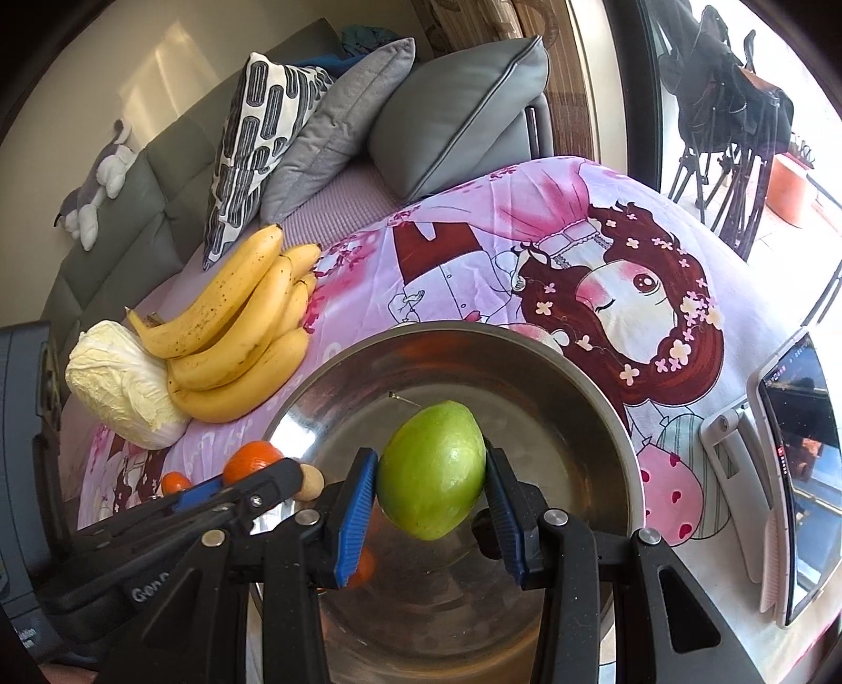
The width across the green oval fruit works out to 3.7cm.
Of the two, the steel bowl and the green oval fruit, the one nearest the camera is the green oval fruit.
